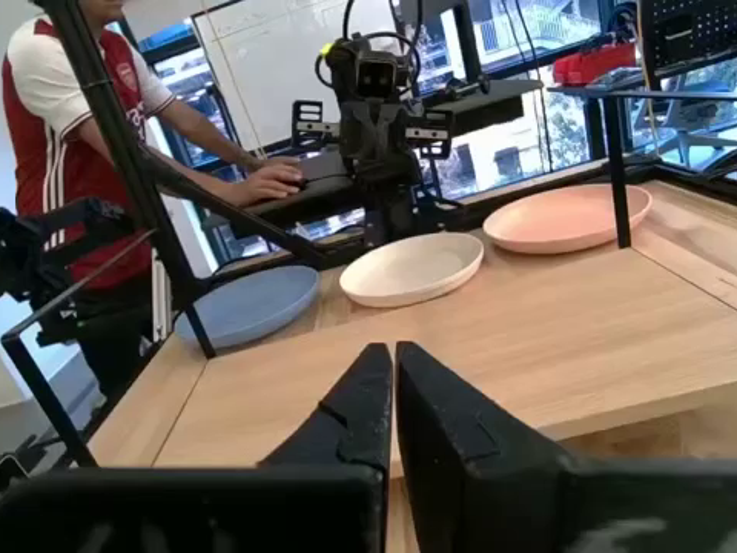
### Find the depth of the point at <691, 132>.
It's 3.270 m away.

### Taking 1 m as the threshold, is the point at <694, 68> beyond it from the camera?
Yep

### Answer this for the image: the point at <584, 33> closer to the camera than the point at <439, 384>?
Nope

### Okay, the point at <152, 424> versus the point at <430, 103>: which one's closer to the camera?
Should be the point at <152, 424>.

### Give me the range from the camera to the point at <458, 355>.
It's 0.378 m away.

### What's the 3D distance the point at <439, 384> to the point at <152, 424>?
Roughly 0.472 m in a straight line.

